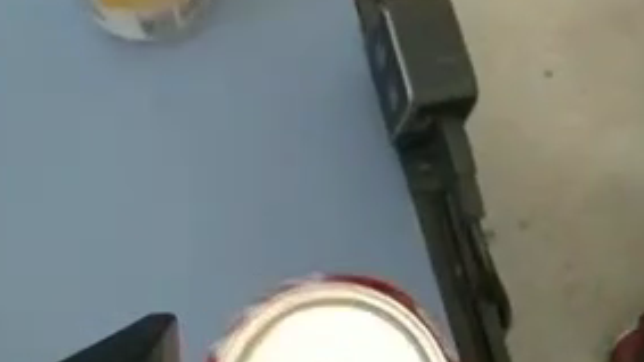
How far is the surface at (x=117, y=319) from me, looking through this camera in centimeters? Roughly is fine. Don't use digits.
twenty-nine centimetres
What is the true 3D distance from the surface at (x=554, y=269) to the surface at (x=158, y=165) in centimeters? Roughly is fine. Don't use digits.
eighty-seven centimetres
Let me know the depth of the surface at (x=554, y=269). Measure in centimeters. Roughly is fine. Don't use digits.
one hundred seven centimetres
Estimate the distance from the camera to the surface at (x=215, y=215). Measure in centimeters. Roughly is fine. Don't use digits.
thirty centimetres
